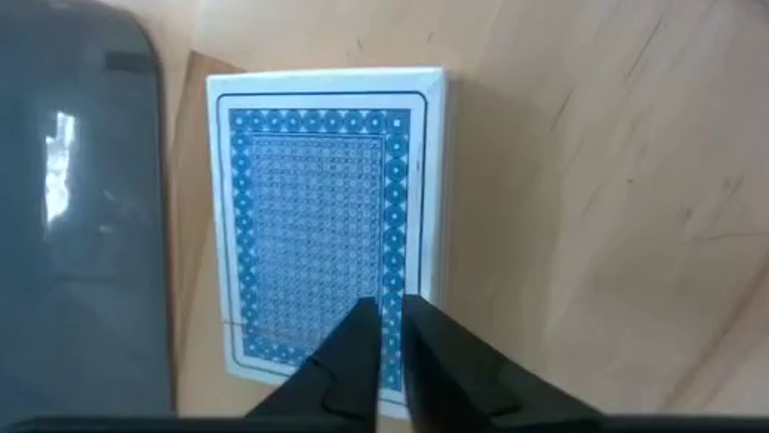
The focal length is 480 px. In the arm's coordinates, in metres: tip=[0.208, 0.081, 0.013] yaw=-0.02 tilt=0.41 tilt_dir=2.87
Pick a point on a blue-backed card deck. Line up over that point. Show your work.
Blue-backed card deck: pixel (329, 214)
Where the gripper would land: (408, 294)
Offset right in the picture ≈ -0.022 m
Offset up in the picture ≈ 0.019 m
Picture right, in the arm's axes = (cos(yaw), sin(yaw)) = (cos(-0.02), sin(-0.02)) = (1.000, -0.020)
Picture up, in the arm's axes = (-sin(yaw), cos(yaw)) = (0.020, 1.000)
Move = offset right × picture right + offset up × picture up = -0.022 × (1.000, -0.020) + 0.019 × (0.020, 1.000) = (-0.022, 0.019) m
Goal = tip + move = (0.208, 0.081) + (-0.022, 0.019) = (0.186, 0.100) m
Distance to move = √((-0.022)² + 0.019²) = 0.029 m
Lined up to begin with (within 0.02 m)? 0.029 ≥ 0.02, so no
